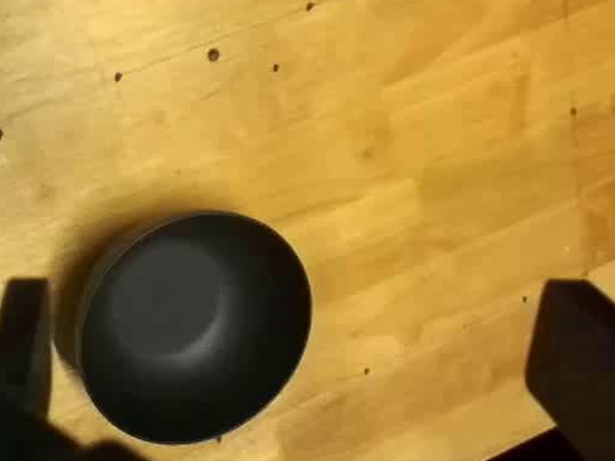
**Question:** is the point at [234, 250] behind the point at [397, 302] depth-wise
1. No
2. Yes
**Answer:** 1

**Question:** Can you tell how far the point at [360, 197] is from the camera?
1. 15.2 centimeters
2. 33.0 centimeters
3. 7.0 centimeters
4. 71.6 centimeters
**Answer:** 4

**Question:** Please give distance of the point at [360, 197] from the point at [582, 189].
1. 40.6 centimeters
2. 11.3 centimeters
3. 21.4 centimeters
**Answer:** 3

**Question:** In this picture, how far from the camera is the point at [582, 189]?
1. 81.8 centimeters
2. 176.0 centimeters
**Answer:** 1

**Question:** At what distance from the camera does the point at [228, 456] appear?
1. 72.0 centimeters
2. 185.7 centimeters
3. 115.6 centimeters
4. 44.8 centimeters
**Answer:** 1

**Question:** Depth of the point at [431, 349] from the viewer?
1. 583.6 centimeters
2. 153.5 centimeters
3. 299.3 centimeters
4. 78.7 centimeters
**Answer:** 4

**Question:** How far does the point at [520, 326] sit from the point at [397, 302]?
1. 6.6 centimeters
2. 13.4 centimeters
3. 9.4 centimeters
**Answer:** 2

